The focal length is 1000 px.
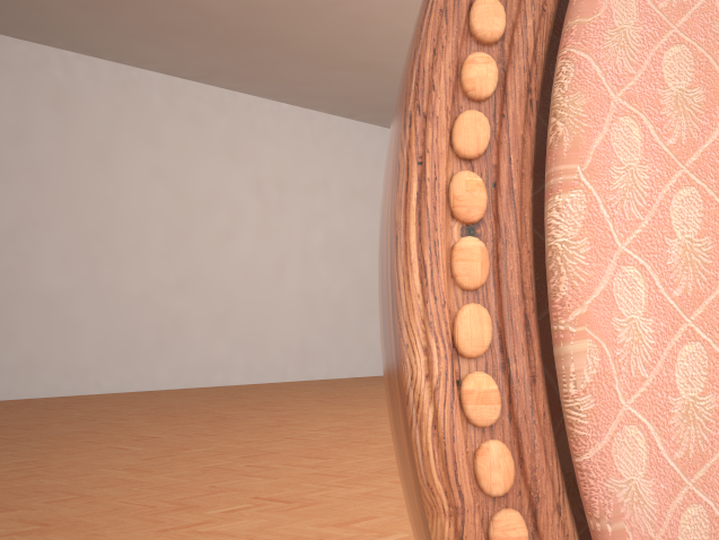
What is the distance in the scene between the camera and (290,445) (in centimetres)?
632

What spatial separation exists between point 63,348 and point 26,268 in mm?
1016

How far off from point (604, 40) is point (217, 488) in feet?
15.0

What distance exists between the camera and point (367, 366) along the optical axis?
15.7 m

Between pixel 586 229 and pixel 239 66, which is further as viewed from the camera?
pixel 239 66

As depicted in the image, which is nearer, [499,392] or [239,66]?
[499,392]

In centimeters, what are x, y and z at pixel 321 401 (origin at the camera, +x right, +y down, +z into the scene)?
(-39, 135, 1025)

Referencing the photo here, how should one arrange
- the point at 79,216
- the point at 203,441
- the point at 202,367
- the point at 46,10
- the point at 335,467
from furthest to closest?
1. the point at 202,367
2. the point at 79,216
3. the point at 46,10
4. the point at 203,441
5. the point at 335,467

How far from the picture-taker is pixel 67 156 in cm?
1180

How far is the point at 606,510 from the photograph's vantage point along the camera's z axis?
0.20m

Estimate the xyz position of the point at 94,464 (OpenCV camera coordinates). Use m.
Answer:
(-1.46, 1.07, 5.52)

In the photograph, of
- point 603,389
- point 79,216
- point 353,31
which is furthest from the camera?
point 79,216

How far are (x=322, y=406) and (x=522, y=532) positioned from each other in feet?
31.2

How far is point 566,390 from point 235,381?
44.5 feet

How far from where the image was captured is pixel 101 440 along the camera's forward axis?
268 inches

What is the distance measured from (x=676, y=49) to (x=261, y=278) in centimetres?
1391

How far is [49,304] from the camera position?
1150cm

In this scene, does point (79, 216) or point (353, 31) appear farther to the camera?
point (79, 216)

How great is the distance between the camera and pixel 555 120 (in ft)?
0.70

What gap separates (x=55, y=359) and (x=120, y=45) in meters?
3.66

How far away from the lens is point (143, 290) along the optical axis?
41.1ft

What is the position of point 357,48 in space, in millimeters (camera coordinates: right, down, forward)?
(-22, -2567, 11762)

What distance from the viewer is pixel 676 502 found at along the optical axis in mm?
197
